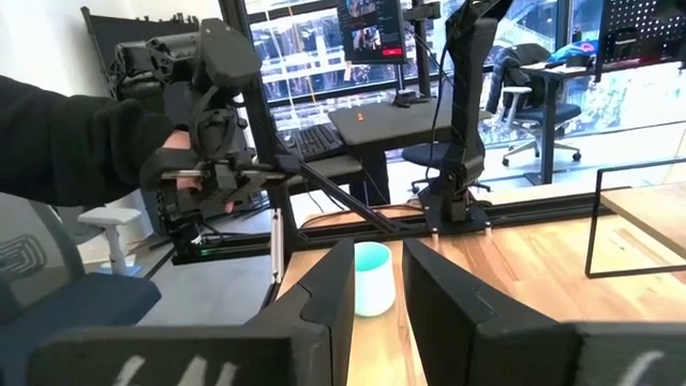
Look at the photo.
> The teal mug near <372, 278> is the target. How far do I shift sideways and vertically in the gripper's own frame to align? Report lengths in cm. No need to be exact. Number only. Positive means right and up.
(2, -24)
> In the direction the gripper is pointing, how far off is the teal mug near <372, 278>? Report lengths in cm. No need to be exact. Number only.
34
